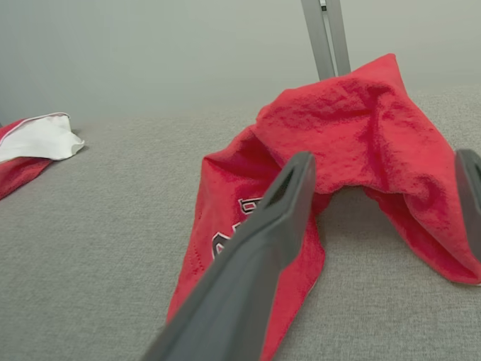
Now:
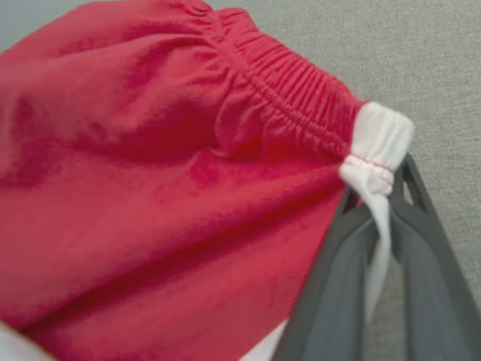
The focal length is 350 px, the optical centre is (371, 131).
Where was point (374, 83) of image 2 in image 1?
hidden
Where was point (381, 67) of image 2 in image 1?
out of view
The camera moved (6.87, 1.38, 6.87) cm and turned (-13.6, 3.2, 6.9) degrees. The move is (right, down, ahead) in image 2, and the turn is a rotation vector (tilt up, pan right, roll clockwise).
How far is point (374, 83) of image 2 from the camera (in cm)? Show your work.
Same point in image 1: hidden, so can't triangulate
Estimated depth ~ 20.8 cm
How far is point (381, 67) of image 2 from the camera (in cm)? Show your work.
Same point in image 1: out of view, so can't triangulate
Estimated depth ~ 21.8 cm
